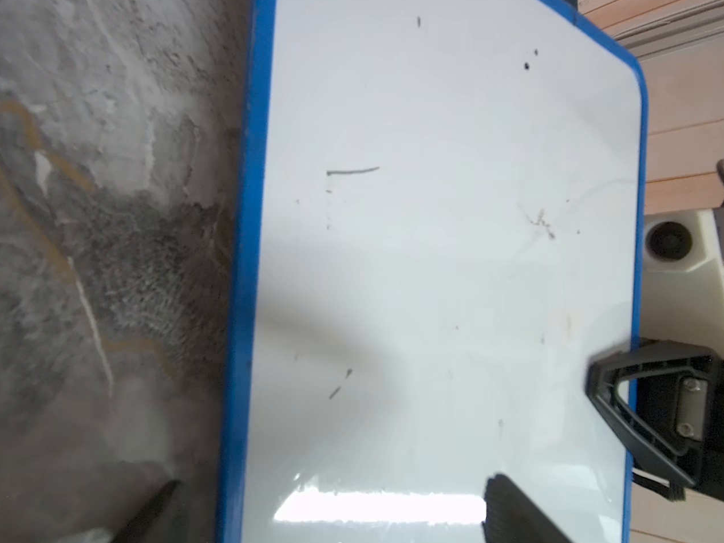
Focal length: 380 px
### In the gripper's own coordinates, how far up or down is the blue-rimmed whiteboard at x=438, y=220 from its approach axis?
It's 1.6 inches up.

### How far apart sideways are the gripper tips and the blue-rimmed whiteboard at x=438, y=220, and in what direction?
Approximately 1.5 inches right.

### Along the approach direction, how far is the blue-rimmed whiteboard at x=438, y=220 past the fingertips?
About 2.8 inches.

